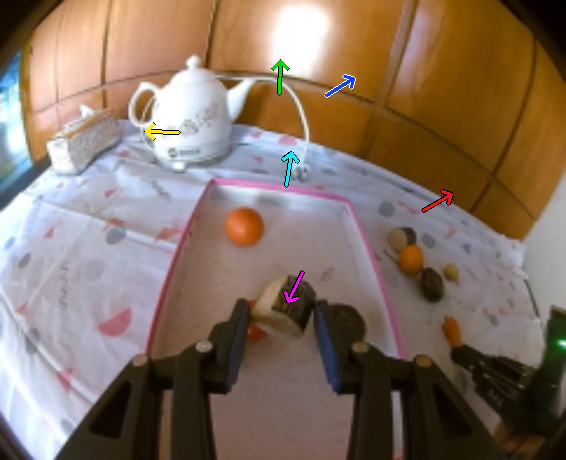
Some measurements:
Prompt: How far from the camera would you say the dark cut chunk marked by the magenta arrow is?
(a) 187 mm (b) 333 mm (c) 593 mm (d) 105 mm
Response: (d)

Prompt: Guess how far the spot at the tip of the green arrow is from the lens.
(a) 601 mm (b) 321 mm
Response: (b)

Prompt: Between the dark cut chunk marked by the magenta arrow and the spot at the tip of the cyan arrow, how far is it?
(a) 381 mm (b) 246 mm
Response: (a)

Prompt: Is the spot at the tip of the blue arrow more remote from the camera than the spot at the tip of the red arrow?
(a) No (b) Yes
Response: (a)

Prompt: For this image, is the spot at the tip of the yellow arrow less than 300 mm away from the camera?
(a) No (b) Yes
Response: (a)

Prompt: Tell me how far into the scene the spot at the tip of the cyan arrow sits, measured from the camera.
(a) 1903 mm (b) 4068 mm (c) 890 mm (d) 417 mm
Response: (d)

